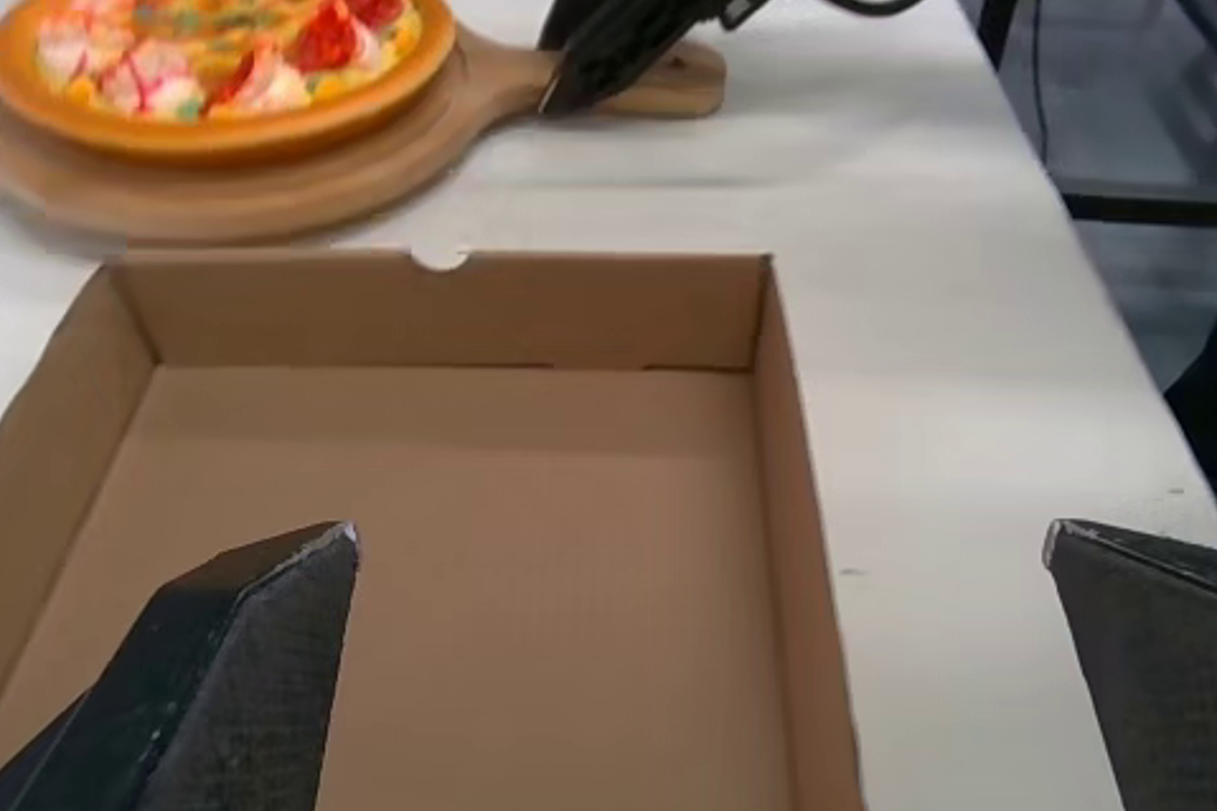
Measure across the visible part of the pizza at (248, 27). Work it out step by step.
True size ≈ 13.7 cm
Edges: (39, 27), (423, 27)
Apparent size = 423 − 39 = 384 px
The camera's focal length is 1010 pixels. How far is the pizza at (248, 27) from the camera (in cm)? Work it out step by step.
Depth = focal length × true size / apparent size = 1010 × 13.7 / 384 = 36.0 cm
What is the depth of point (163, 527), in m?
0.262
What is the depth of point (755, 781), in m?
0.217
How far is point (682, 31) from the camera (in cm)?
36.9
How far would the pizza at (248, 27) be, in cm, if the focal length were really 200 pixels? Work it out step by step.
Depth = focal length × true size / apparent size = 200 × 13.7 / 384 = 7.1 cm
